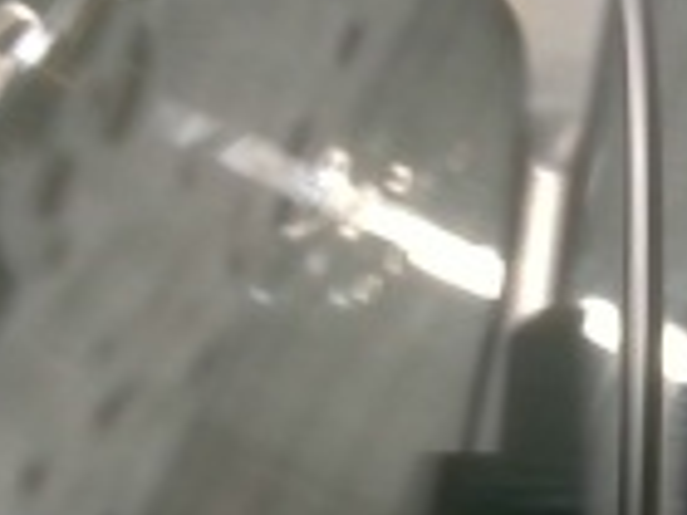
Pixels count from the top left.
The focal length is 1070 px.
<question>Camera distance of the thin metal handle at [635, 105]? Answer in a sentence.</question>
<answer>The thin metal handle at [635, 105] is at a depth of 17.7 cm.</answer>
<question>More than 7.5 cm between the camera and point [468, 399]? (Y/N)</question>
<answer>Y</answer>
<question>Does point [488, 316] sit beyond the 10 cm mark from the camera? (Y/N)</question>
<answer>Y</answer>
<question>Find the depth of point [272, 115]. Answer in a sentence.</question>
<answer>The distance between the camera and point [272, 115] comes out to 19.1 cm.</answer>
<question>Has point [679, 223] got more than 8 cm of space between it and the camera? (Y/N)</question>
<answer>Y</answer>
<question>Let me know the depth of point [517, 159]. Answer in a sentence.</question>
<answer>The distance from the camera to point [517, 159] is 18.0 cm.</answer>
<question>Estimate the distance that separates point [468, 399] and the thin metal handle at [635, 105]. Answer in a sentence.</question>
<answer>The Euclidean distance from point [468, 399] to the thin metal handle at [635, 105] measures 5.7 cm.</answer>
